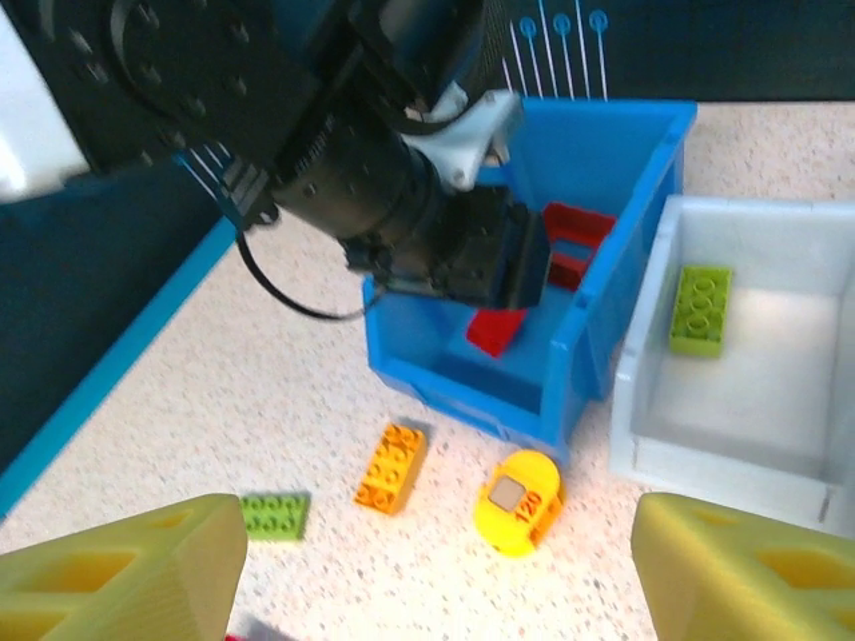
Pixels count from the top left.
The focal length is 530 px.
Query: Along whichever side is longest, how long is the yellow brick at x=384, y=490 (cm)? Return JSON.
Result: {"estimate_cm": 6.0}
Query: So how far is the white bin at x=750, y=428 from the green lego at x=699, y=321 (cm)? Return JSON.
Result: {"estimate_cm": 7.5}
Query: will need to grip the yellow brick at x=384, y=490, how wide is it
Give it in cm. Return JSON.
Result: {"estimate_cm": 3.4}
Query: which is nearer, the green brick at x=274, y=517 or the white bin at x=750, y=428
Return JSON.
Result: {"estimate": "white bin"}
